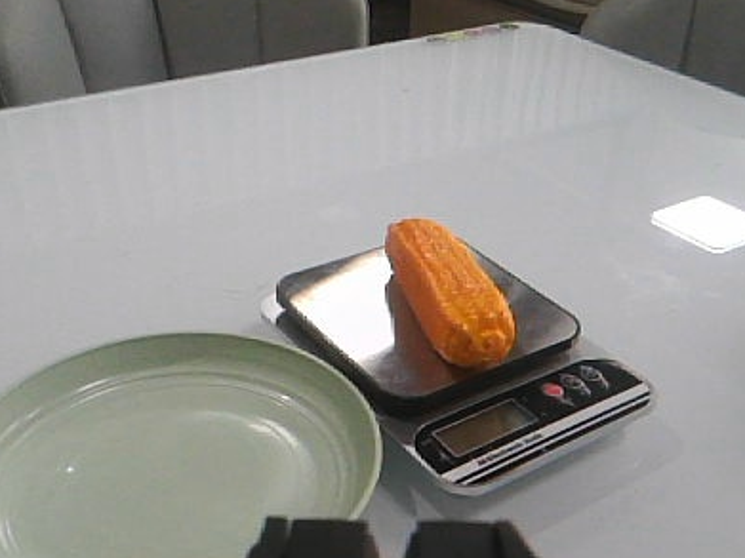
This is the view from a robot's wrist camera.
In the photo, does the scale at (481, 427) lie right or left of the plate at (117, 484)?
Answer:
right
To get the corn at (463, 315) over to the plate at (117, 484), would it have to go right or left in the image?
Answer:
left
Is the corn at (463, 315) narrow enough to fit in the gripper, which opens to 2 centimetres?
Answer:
No
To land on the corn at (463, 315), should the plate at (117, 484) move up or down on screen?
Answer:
up
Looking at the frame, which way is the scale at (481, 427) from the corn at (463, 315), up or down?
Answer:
down
